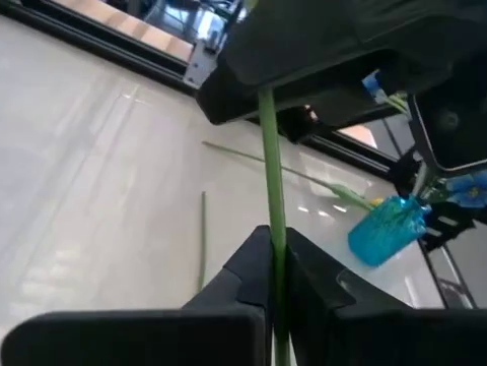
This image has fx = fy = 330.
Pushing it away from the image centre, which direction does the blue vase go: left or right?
right
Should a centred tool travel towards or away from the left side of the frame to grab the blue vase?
away from
